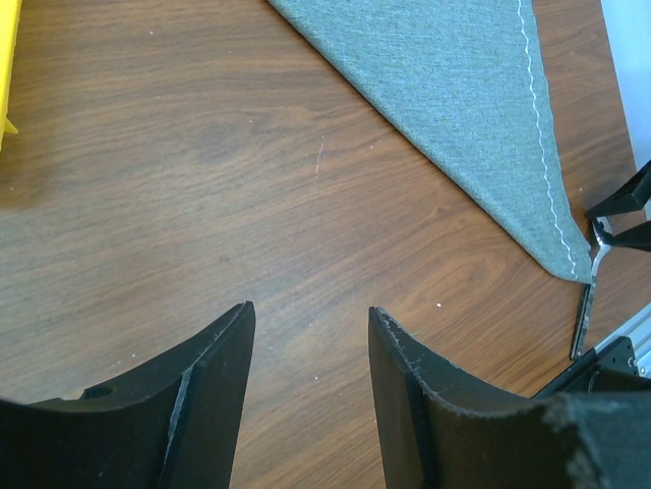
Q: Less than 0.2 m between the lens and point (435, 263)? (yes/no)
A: no
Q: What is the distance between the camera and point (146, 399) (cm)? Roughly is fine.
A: It's roughly 6 cm from the lens.
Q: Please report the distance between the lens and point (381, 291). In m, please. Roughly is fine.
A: The camera is 0.38 m from point (381, 291).
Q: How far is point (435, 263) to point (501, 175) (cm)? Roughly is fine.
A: Best guess: 14 cm.
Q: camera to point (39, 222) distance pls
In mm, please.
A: It's about 260 mm away.
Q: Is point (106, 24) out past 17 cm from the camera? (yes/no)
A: yes
